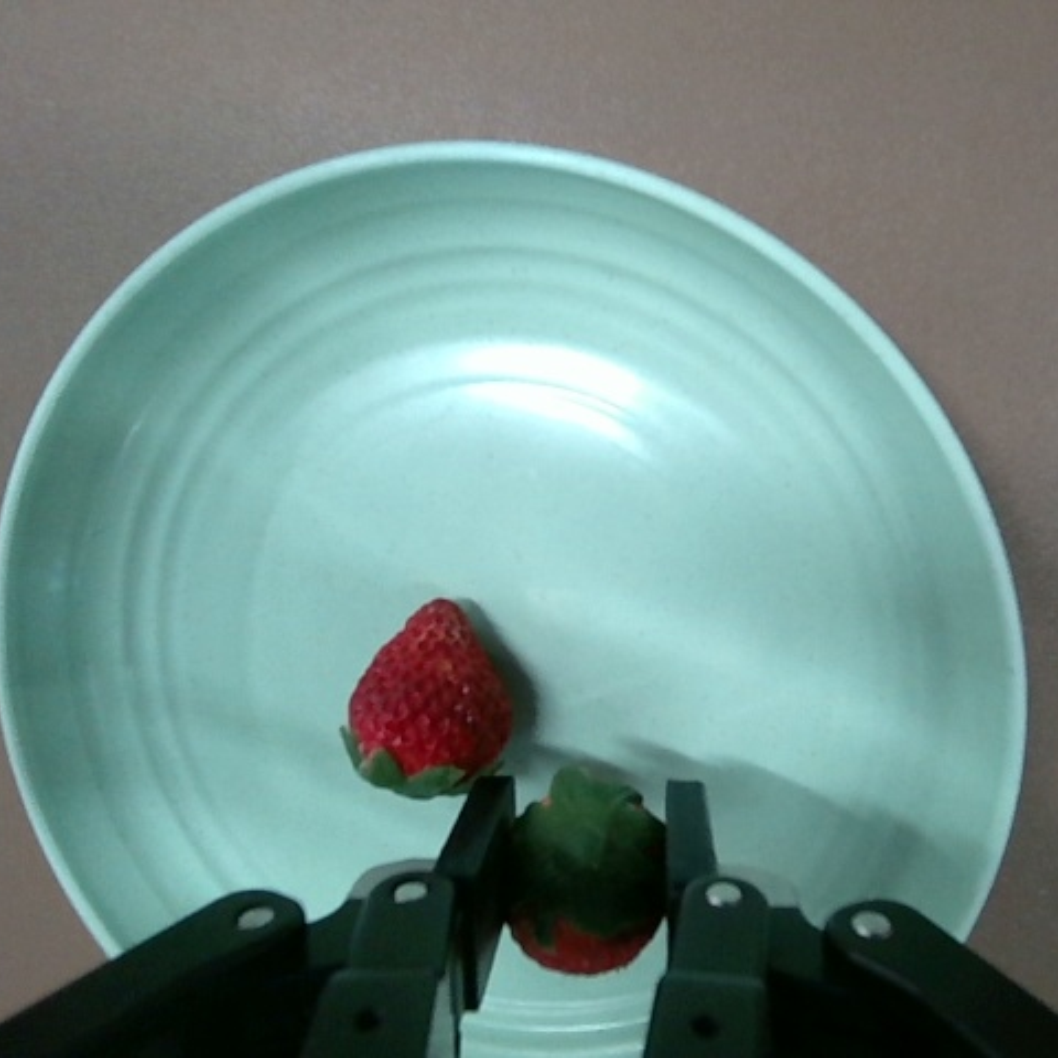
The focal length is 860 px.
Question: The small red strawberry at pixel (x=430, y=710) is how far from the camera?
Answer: Approximately 15.7 centimeters.

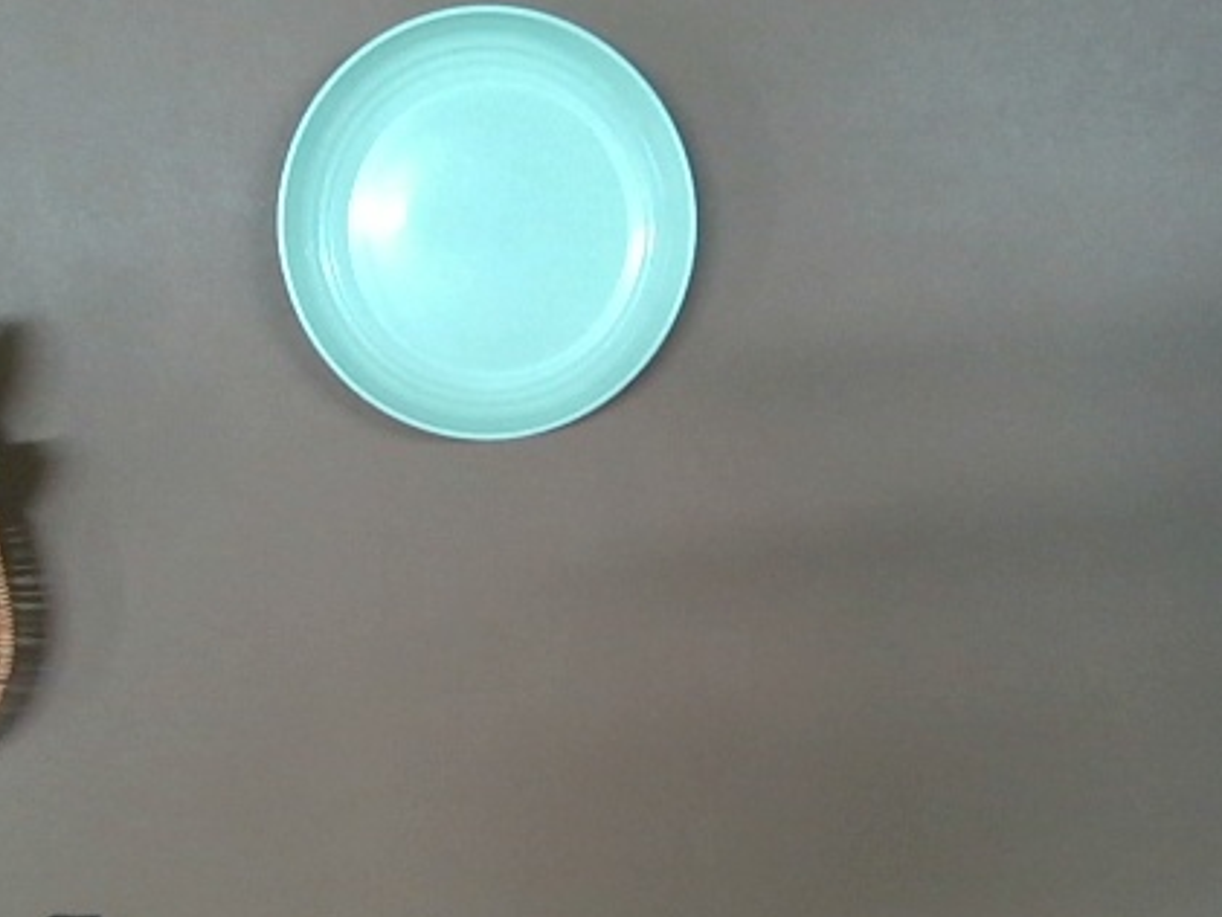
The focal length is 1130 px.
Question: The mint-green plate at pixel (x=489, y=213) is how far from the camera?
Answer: Approximately 55.2 centimeters.

